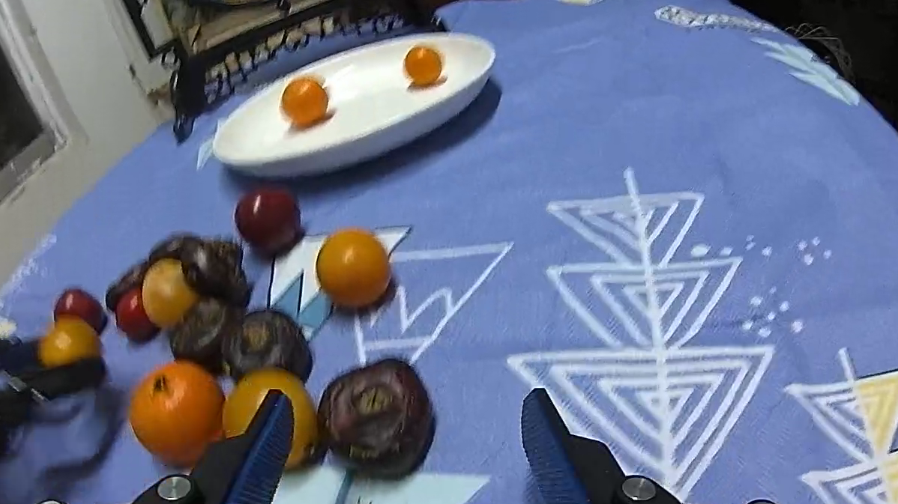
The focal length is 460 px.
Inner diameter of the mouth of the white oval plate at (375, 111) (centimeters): 25 centimeters
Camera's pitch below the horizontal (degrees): 39°
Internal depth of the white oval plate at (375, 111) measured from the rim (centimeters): 3 centimeters
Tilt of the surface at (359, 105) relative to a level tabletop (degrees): 3°
